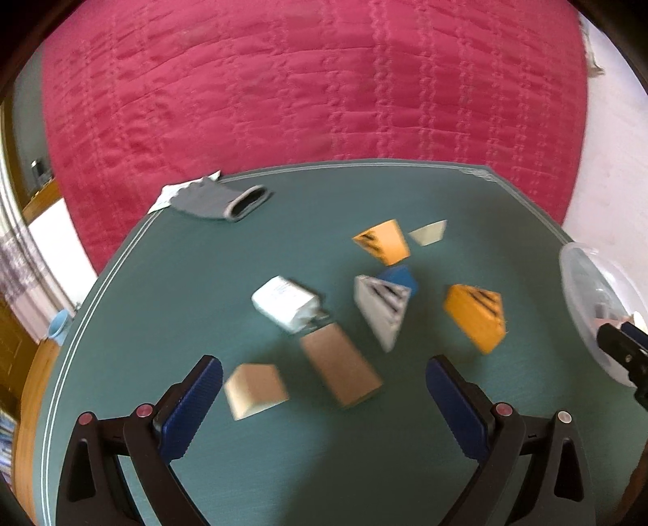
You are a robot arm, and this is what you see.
Query: How far off is the spot at pixel (481, 198) from whoever took this picture? A rough figure will do.
Result: That's 352 mm.
Query: How far off is the spot at pixel (257, 104) from whoever took this picture? A rough figure will do.
Result: That's 389 mm.
Query: How far off is the spot at pixel (268, 350) from whoever took this picture? A rough figure will do.
Result: That's 182 mm.
Query: How far off is the spot at pixel (395, 395) from whoever took this picture? A rough figure will do.
Result: That's 151 mm.
Query: How far off is the spot at pixel (114, 301) from whoever took this picture? A rough figure will do.
Result: That's 230 mm.
Query: How far off is the spot at pixel (504, 260) from whoever took this picture? A rough figure will do.
Result: That's 238 mm.
Query: the depth at the spot at pixel (395, 190)? A rough figure will do.
Result: Approximately 365 mm.
